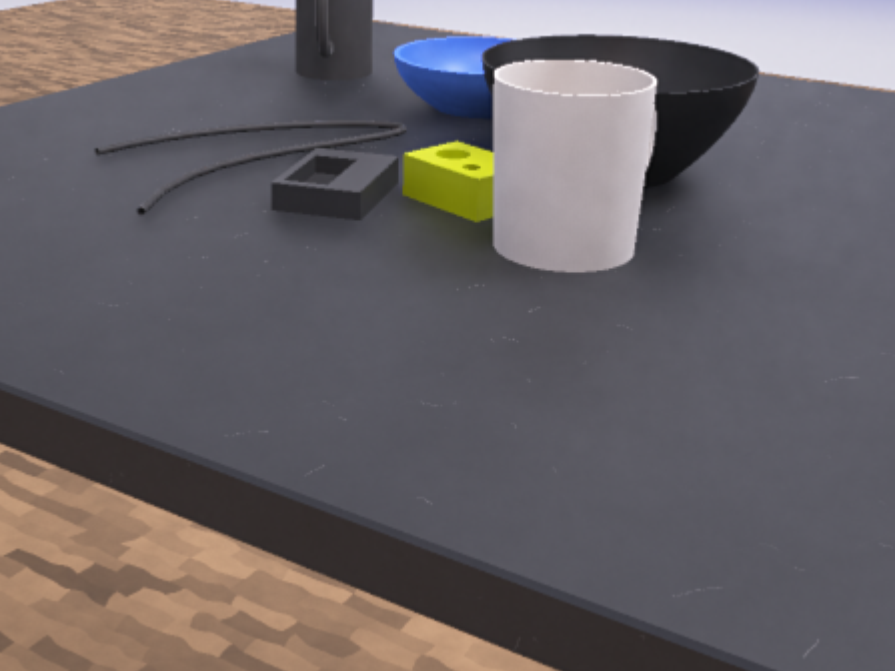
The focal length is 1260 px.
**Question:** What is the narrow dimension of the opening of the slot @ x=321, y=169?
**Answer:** Approximately 27 mm.

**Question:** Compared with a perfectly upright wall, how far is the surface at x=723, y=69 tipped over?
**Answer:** Approximately 16 degrees.

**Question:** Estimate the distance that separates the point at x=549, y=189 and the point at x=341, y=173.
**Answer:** Approximately 181 mm.

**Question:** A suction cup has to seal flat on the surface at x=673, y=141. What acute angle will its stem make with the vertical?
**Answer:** Approximately 58 degrees.

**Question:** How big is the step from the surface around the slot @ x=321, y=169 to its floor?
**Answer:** Approximately 11 mm.

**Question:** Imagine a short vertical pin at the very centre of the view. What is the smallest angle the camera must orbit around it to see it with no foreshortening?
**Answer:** Approximately 25 degrees.

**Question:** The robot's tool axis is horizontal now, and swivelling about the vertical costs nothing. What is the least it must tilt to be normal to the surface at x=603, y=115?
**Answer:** Approximately 2 degrees.

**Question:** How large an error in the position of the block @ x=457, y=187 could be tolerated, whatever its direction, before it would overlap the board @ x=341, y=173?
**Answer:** Approximately 10 mm.

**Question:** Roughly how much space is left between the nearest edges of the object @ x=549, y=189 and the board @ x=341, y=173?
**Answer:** Approximately 78 mm.

